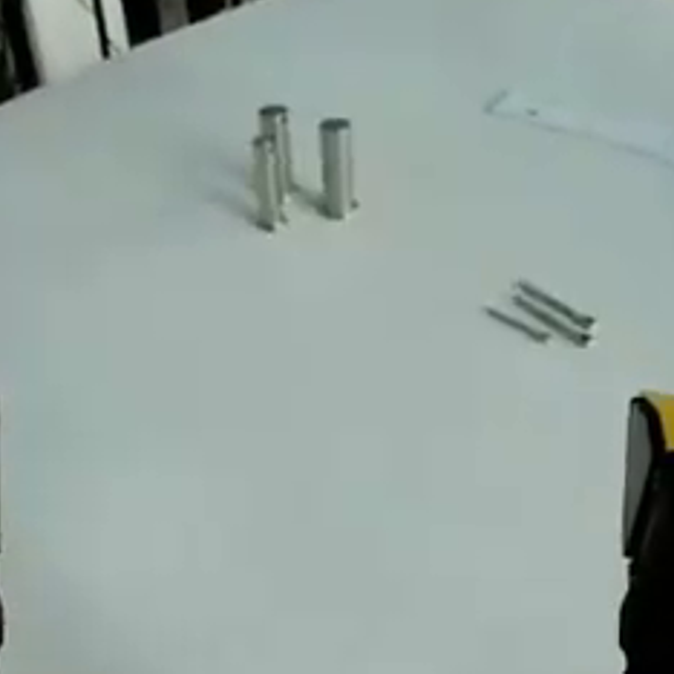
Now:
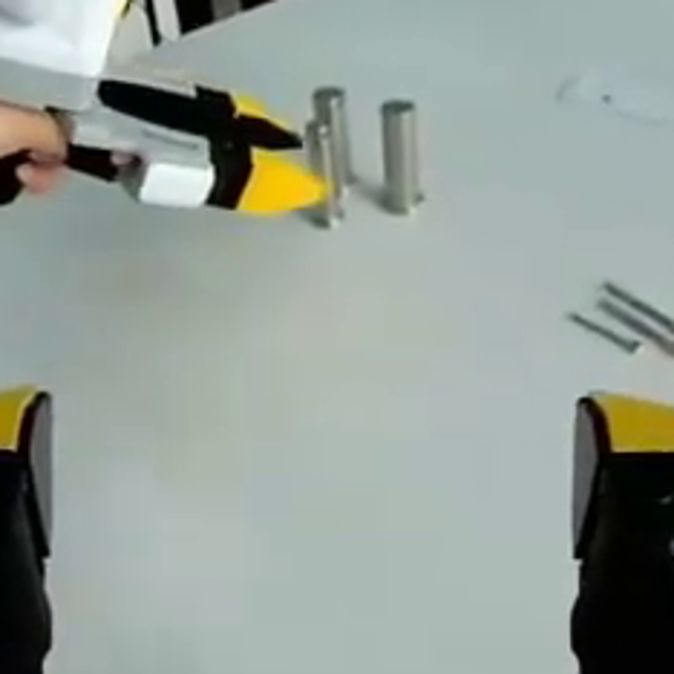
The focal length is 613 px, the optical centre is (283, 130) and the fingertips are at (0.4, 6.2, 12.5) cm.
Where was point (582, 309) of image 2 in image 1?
[497, 304]
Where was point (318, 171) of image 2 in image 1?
[262, 181]
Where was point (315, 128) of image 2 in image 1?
[261, 143]
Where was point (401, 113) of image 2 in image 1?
[339, 130]
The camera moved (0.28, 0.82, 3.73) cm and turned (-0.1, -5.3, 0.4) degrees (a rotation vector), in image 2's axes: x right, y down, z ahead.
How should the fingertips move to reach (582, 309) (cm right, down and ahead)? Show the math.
Same point in image 1: (497, 304)
Lens distortion: too large to triangulate
Depth ≈ 25.7 cm
Right of the camera ≈ 14.1 cm
Down from the camera ≈ 8.4 cm
Offset = (right, down, depth) - fingertips = (14.1, 8.4, 25.7) - (0.4, 6.2, 12.5) = (13.7, 2.2, 13.2) cm
Between the fingers? no
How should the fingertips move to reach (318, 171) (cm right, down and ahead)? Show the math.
Same point in image 1: (262, 181)
Lens distortion: small
Without the rotation = (262, 181) rotated by (0.1, 5.3, -0.4) degrees = (319, 180)
Shift in y = 180 - 171 = 9 px, too small to triangulate
Depth ≈ 37.5 cm
Right of the camera = (x - centre x) × depth / focal length = (318 - 283) × 37.5 / 613 = 2.1 cm
Down from the camera = (y - centre y) × depth / focal length = (171 - 130) × 37.5 / 613 = 2.5 cm
Offset = (right, down, depth) - fingertips = (2.1, 2.5, 37.5) - (0.4, 6.2, 12.5) = (1.7, -3.7, 25.0) cm
Between the fingers? no
